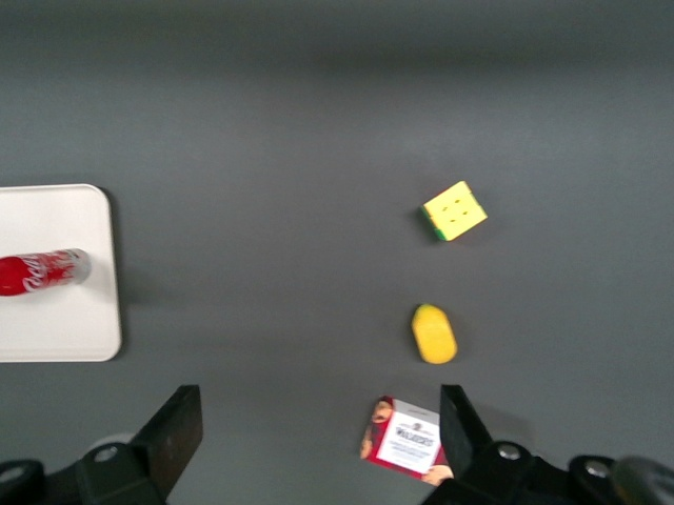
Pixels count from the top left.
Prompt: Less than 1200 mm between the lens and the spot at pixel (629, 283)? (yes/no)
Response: Yes

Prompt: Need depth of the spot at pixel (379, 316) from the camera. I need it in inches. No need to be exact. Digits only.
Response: 22

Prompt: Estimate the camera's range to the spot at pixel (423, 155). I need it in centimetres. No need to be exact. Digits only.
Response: 55

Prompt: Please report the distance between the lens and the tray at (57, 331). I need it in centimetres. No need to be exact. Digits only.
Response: 60

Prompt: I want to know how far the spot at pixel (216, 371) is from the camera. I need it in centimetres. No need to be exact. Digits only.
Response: 59

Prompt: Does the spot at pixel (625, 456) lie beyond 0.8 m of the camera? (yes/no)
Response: No

